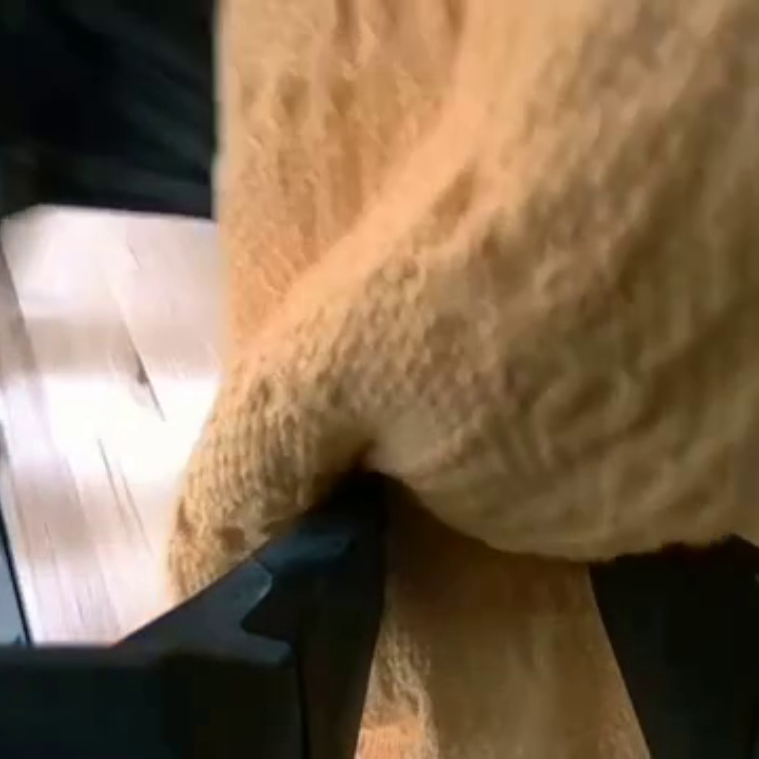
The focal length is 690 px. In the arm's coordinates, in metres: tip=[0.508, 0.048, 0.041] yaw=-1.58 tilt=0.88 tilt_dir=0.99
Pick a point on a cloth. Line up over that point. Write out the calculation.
Cloth: pixel (507, 336)
Spot straight below the gripper: (626, 485)
Error right in the image ≈ 0.022 m, ignoring height (the point only appears left of the landing spot because of the viewpoint)
Error up in the image ≈ 0.021 m
Image right, in the arm's axes = (cos(yaw), sin(yaw)) = (cos(-1.58), sin(-1.58)) = (-0.009, -1.000)
Image up, in the arm's axes = (-sin(yaw), cos(yaw)) = (1.000, -0.009)
Move = error right * image right + error up * image up = 0.022 * (-0.009, -1.000) + 0.021 * (1.000, -0.009) = (0.021, -0.022) m
New position = tip + move = (0.508, 0.048) + (0.021, -0.022) = (0.529, 0.026) m
Length of the move = sqrt(0.021^2 + (-0.022)^2) = 0.030 m
Lined up to begin with (within 0.02 m)? 0.030 >= 0.02, so no
